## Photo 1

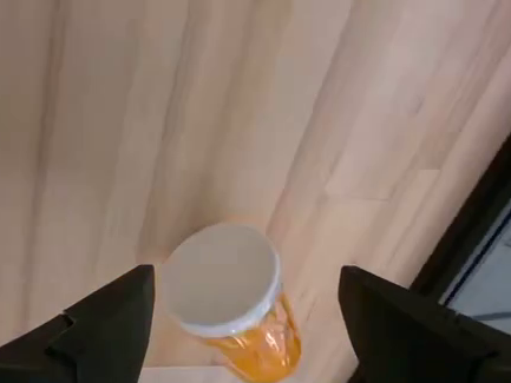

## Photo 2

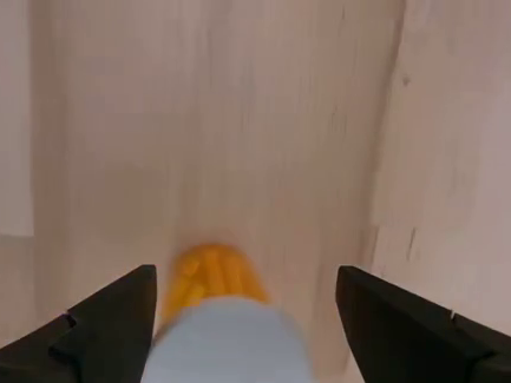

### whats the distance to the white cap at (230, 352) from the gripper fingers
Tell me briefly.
The fingertips are 2.6 cm from the white cap at (230, 352).

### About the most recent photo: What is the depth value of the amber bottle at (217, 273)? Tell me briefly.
Estimated at 13.3 cm.

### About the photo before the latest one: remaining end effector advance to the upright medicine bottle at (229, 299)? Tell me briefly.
Something like 0.9 cm.

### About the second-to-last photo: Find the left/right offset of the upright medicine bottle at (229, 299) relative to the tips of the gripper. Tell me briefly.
I'd say 0.6 cm to the left.

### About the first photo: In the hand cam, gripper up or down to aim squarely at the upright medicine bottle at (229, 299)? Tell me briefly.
Shift down.

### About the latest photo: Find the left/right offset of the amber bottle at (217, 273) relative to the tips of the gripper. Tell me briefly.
That's 1.0 cm to the left.

